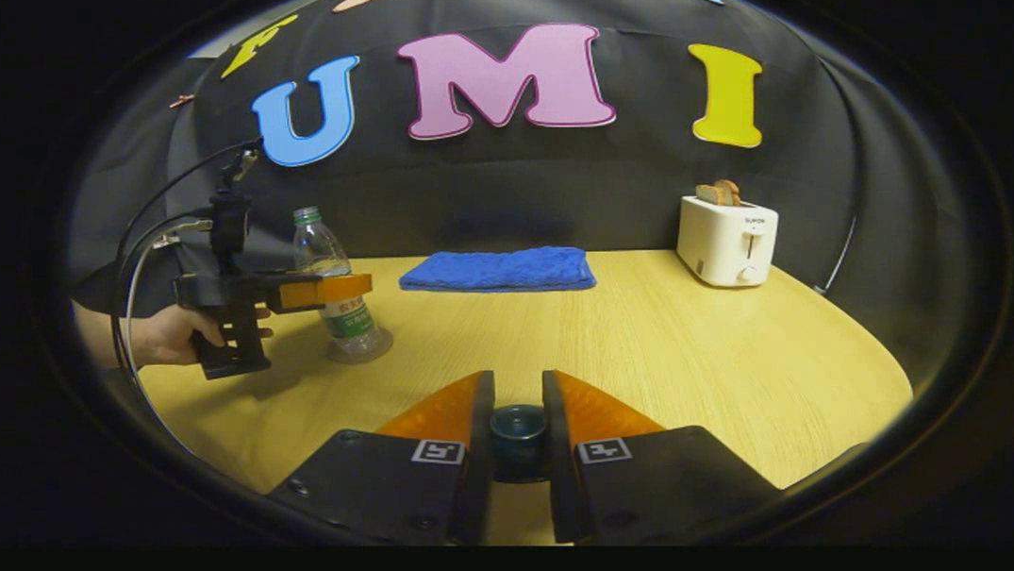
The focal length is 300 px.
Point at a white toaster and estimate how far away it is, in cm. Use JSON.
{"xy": [725, 232], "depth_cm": 39.0}
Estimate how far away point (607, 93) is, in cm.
47.4
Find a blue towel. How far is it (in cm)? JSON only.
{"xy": [549, 268], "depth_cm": 55.1}
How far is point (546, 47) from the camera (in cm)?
43.5
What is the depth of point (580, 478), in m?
0.06
